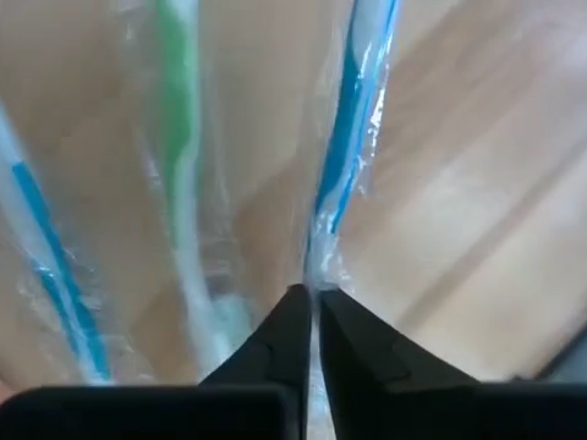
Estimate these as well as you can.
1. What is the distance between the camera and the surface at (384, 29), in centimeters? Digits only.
11.1
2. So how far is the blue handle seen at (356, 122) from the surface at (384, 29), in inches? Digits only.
1.0
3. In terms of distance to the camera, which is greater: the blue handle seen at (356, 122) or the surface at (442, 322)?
surface at (442, 322)
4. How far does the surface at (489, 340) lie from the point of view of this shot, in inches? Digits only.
8.2
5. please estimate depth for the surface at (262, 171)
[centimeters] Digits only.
11.0
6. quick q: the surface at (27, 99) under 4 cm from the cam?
nope
